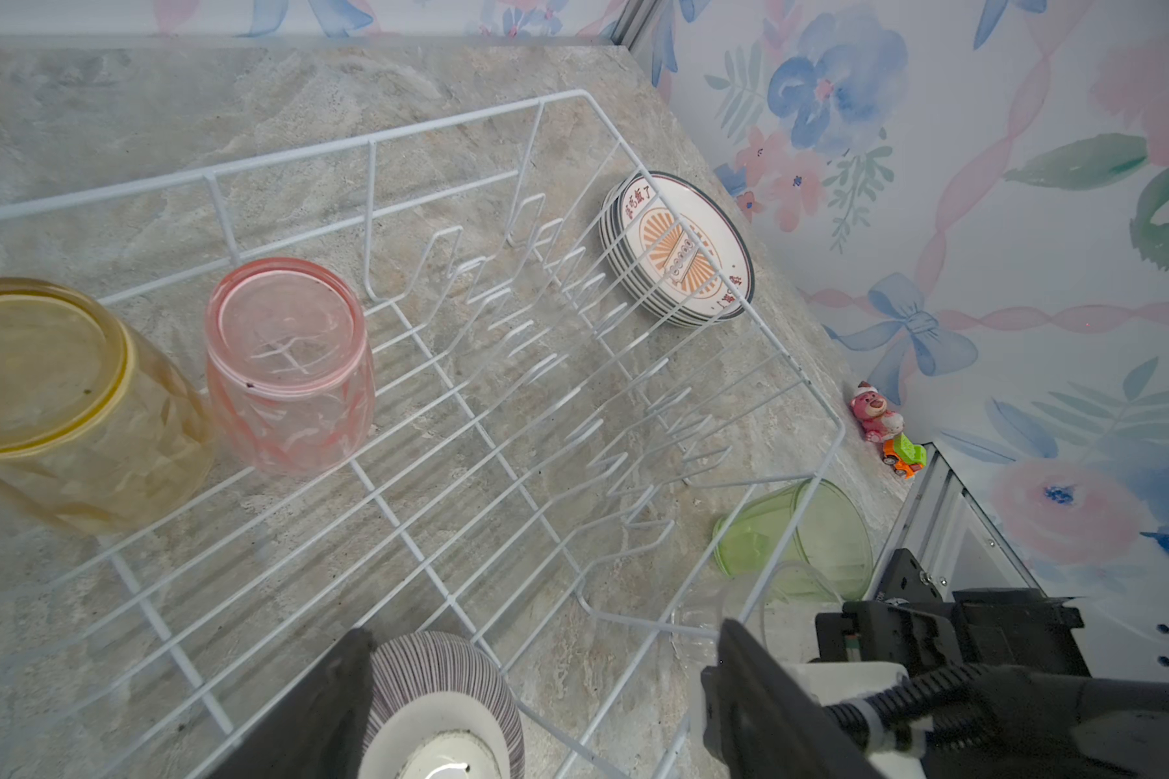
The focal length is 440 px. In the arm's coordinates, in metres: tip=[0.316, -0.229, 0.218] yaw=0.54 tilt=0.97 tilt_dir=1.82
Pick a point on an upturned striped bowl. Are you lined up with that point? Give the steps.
Upturned striped bowl: at (442, 694)
Where the gripper would land if lowered vertically: (419, 637)
Offset right in the picture ≈ 0.010 m
Offset up in the picture ≈ -0.021 m
Picture right, in the arm's axes = (cos(yaw), sin(yaw)) = (cos(0.54), sin(0.54)) = (0.858, 0.514)
Picture up, in the arm's axes = (-sin(yaw), cos(yaw)) = (-0.514, 0.858)
Move = offset right × picture right + offset up × picture up = 0.010 × (0.858, 0.514) + (-0.021) × (-0.514, 0.858) = (0.019, -0.013) m
Target = tip + move = (0.316, -0.229) + (0.019, -0.013) = (0.335, -0.242) m
Length of the move = √(0.019² + (-0.013)²) = 0.023 m
Lined up (within 0.02 m)? 0.023 ≥ 0.02, so no
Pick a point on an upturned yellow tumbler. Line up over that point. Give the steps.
Upturned yellow tumbler: at (24, 397)
Where the gripper would land if lowered vertically: (419, 637)
Offset right in the picture ≈ -0.147 m
Offset up in the picture ≈ 0.072 m
Picture right, in the arm's axes = (cos(yaw), sin(yaw)) = (cos(0.54), sin(0.54)) = (0.858, 0.514)
Picture up, in the arm's axes = (-sin(yaw), cos(yaw)) = (-0.514, 0.858)
Move = offset right × picture right + offset up × picture up = -0.147 × (0.858, 0.514) + 0.072 × (-0.514, 0.858) = (-0.163, -0.014) m
Target = tip + move = (0.316, -0.229) + (-0.163, -0.014) = (0.153, -0.243) m
Length of the move = √((-0.163)² + (-0.014)²) = 0.164 m
Lined up before the move (within 0.02 m)? 0.164 ≥ 0.02, so no
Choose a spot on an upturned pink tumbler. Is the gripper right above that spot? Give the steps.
Upturned pink tumbler: at (289, 363)
Where the gripper would land if lowered vertically: (419, 637)
Offset right in the picture ≈ -0.073 m
Offset up in the picture ≈ 0.101 m
Picture right, in the arm's axes = (cos(yaw), sin(yaw)) = (cos(0.54), sin(0.54)) = (0.858, 0.514)
Picture up, in the arm's axes = (-sin(yaw), cos(yaw)) = (-0.514, 0.858)
Move = offset right × picture right + offset up × picture up = -0.073 × (0.858, 0.514) + 0.101 × (-0.514, 0.858) = (-0.115, 0.049) m
Target = tip + move = (0.316, -0.229) + (-0.115, 0.049) = (0.201, -0.180) m
Length of the move = √((-0.115)² + 0.049²) = 0.125 m
Lined up (within 0.02 m)? 0.125 ≥ 0.02, so no
